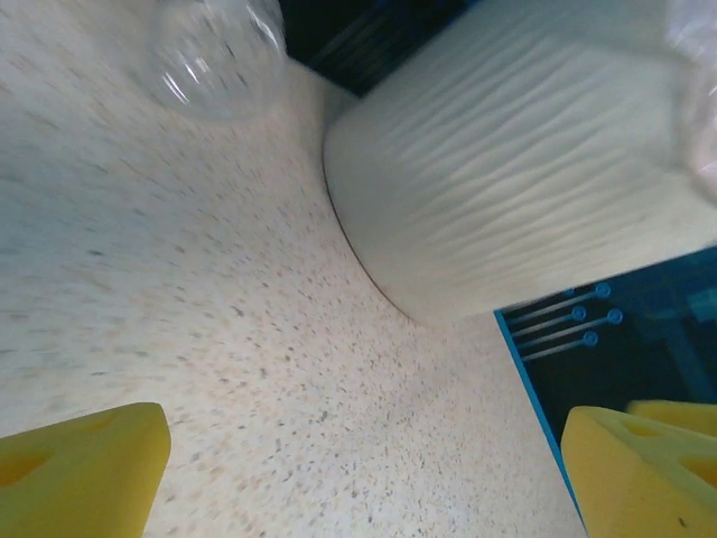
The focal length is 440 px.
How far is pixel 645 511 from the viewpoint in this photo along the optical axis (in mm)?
67

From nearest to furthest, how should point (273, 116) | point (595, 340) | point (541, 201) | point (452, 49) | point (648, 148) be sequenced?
point (648, 148) → point (541, 201) → point (452, 49) → point (273, 116) → point (595, 340)

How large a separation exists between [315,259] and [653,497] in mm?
241

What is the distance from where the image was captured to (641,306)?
55.1cm

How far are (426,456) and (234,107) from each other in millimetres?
267

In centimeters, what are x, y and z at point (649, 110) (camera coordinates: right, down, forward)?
(15.1, -8.2, 22.4)

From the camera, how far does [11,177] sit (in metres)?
0.156

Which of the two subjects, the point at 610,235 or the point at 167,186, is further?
the point at 610,235

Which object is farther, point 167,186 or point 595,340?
point 595,340

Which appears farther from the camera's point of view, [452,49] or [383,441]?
[452,49]

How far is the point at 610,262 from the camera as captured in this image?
11.57 inches

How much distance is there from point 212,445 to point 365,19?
0.383m

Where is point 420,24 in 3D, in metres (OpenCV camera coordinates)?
(0.063, -0.246, 0.436)

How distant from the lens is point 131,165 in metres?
0.201

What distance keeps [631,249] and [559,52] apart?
5.20 inches

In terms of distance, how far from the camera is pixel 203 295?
20.5 cm

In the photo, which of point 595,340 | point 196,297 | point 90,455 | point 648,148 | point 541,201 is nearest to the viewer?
point 90,455

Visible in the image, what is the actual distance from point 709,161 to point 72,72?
312 mm

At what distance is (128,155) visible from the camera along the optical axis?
20.1 cm

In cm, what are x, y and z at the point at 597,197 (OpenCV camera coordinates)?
(14.1, -4.2, 25.5)

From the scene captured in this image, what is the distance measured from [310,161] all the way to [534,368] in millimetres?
460

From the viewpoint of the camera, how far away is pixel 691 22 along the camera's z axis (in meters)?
0.218

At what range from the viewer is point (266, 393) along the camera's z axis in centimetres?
21.2
